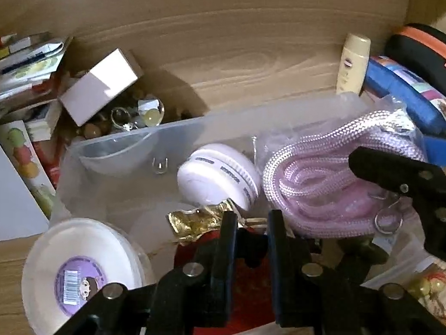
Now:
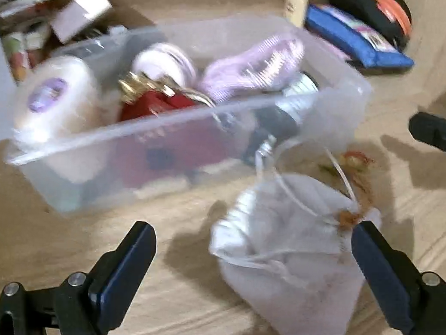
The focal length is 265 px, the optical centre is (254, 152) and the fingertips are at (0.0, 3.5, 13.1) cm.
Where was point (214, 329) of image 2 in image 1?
out of view
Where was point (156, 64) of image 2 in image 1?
[208, 183]
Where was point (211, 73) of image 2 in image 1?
[277, 184]
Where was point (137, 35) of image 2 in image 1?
[176, 127]
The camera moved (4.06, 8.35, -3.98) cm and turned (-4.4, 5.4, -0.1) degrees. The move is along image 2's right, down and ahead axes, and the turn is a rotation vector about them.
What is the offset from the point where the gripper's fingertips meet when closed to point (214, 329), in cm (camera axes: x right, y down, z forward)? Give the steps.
Match in image 1: out of view, so can't triangulate
Depth by eye ≈ 12.7 cm
Right of the camera ≈ -2.3 cm
Down from the camera ≈ 10.2 cm
From the fingertips = (right, down, depth) − fingertips = (-2.3, 10.2, 12.7) − (0.0, 3.5, 13.1) = (-2.3, 6.7, -0.4) cm
Would closing now pinch that exact spot? no
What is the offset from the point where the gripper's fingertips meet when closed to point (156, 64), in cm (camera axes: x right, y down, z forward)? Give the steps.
Match in image 1: (208, 183)
Lens distortion: too large to triangulate
Depth by eye ≈ 21.4 cm
Right of the camera ≈ -8.7 cm
Down from the camera ≈ -7.7 cm
From the fingertips = (right, down, depth) − fingertips = (-8.7, -7.7, 21.4) − (0.0, 3.5, 13.1) = (-8.7, -11.2, 8.3) cm
Would closing now pinch that exact spot? no
